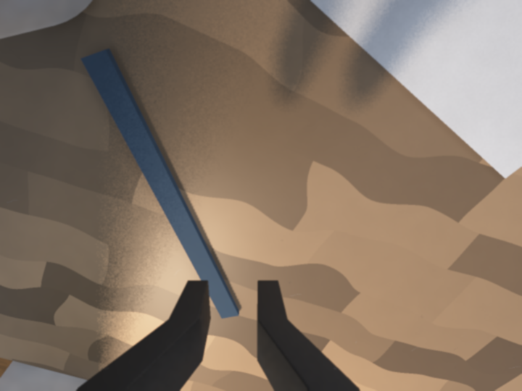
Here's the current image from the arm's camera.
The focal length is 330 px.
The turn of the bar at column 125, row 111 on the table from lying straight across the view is 73 deg.
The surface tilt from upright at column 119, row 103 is 90 deg.
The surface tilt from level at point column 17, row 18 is 87 deg.
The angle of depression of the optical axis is 59 deg.
